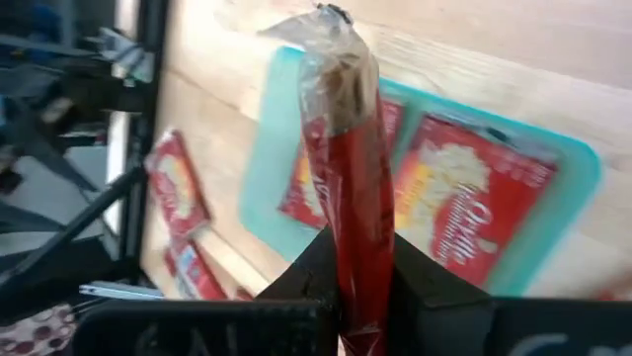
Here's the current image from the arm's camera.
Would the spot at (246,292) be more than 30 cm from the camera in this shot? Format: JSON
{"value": true}
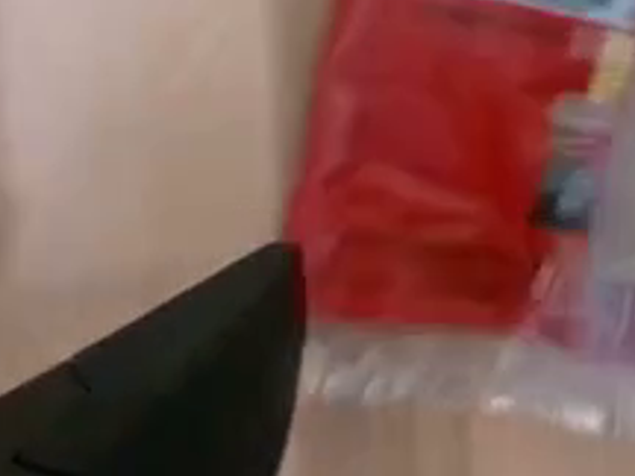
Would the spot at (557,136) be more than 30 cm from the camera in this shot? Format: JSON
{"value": false}
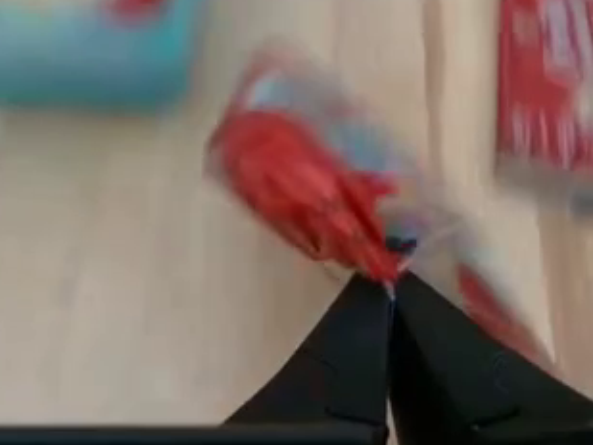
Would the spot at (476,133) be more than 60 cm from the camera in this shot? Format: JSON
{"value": false}
